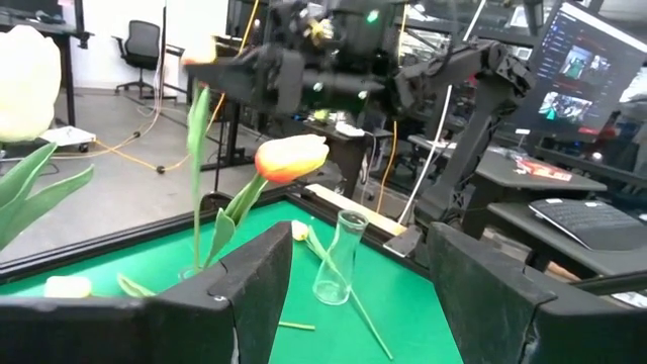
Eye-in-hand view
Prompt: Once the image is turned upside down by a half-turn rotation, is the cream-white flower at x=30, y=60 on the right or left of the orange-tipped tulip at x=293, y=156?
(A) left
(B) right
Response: B

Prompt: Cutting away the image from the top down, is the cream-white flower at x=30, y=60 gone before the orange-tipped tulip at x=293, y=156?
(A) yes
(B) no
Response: A

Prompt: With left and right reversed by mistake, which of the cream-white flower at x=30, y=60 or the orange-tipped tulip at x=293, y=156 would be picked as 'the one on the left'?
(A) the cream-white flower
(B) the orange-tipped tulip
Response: B

